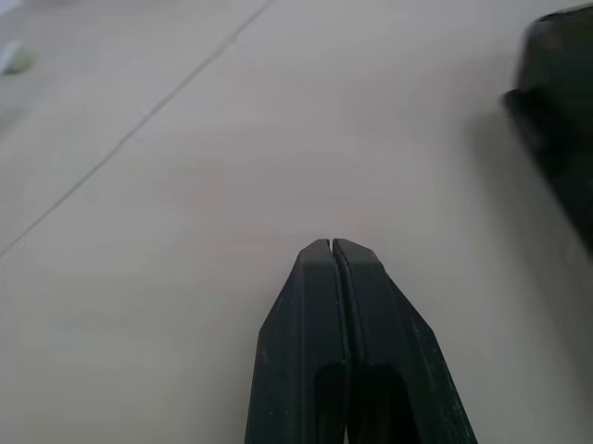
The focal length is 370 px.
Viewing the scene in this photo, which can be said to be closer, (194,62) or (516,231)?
(516,231)

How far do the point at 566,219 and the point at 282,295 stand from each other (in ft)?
0.258

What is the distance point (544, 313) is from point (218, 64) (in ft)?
0.603

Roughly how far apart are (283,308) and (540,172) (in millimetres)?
86

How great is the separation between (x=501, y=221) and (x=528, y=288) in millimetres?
20

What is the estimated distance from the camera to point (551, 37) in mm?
104

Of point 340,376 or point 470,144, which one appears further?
point 470,144

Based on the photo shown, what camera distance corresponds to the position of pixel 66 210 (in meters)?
0.149

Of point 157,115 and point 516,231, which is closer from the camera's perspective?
point 516,231

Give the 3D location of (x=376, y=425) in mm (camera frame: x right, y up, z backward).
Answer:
(13, -34, -60)

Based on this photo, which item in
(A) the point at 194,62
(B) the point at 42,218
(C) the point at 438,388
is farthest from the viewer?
(A) the point at 194,62

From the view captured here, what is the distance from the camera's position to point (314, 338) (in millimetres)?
61

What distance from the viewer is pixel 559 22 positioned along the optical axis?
10.4 centimetres

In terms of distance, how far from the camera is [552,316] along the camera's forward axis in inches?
3.24

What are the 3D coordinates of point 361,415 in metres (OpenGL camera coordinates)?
(0.011, -0.033, -0.061)

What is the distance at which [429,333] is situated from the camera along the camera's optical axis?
2.49 inches

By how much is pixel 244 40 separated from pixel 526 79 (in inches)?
5.95

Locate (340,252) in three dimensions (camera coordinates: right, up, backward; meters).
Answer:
(0.010, -0.006, -0.080)

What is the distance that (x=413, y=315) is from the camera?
6.5 cm

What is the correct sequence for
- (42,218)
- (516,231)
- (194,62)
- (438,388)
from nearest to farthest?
(438,388)
(516,231)
(42,218)
(194,62)

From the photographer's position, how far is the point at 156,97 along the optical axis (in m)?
0.190

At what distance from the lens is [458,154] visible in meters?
0.115
